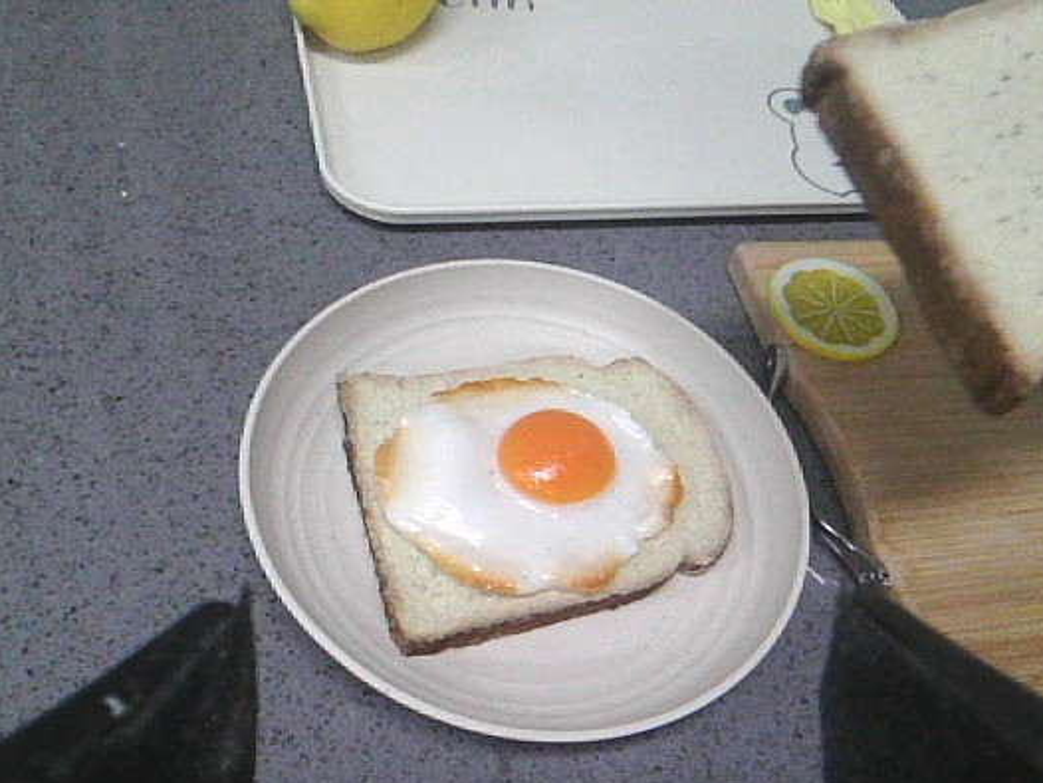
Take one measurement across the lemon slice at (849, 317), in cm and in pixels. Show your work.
Real size ≈ 5.9 cm
Opposite edges: (772, 279), (893, 340)
Apparent size = √((893 − 772)² + (340 − 279)²) = 136 px
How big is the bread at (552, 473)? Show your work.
Real size ≈ 13.3 cm
Opposite edges: (364, 520), (710, 434)
Apparent size = √((710 − 364)² + (520 − 434)²) = 357 px
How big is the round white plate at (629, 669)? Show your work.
Real size ≈ 19.4 cm
Opposite edges: (247, 425), (802, 576)
Apparent size = √((802 − 247)² + (576 − 425)²) = 575 px
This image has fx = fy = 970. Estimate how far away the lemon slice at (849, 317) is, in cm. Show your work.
Depth = focal length × real size ÷ apparent size = 970 × 5.9 ÷ 136 = 42.1 cm
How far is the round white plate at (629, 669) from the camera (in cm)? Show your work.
Depth = focal length × real size ÷ apparent size = 970 × 19.4 ÷ 575 = 32.7 cm
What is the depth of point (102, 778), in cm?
7.5
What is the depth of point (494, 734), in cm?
28.4
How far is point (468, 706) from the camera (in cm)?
29.4
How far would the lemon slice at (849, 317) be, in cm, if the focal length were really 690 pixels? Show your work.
Depth = focal length × real size ÷ apparent size = 690 × 5.9 ÷ 136 = 29.9 cm
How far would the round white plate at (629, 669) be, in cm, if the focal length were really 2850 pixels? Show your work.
Depth = focal length × real size ÷ apparent size = 2850 × 19.4 ÷ 575 = 96.2 cm
